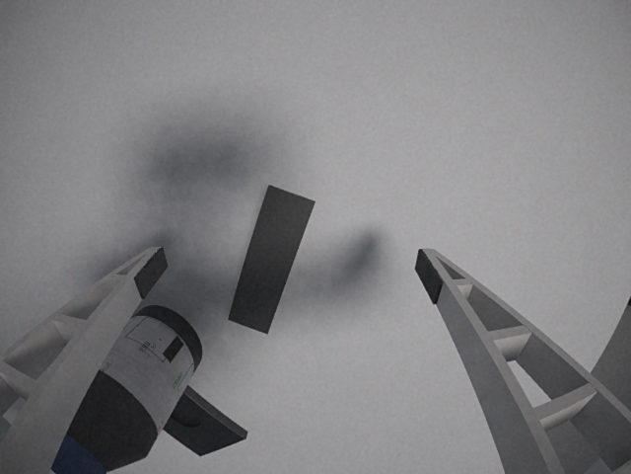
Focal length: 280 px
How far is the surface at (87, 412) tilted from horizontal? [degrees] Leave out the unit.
59

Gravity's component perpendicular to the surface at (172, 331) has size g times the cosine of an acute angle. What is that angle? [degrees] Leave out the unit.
89

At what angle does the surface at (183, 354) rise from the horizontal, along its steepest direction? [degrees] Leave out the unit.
90

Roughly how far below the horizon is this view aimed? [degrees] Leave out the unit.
77

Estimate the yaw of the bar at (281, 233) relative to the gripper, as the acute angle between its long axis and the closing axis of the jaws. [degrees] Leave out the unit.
70

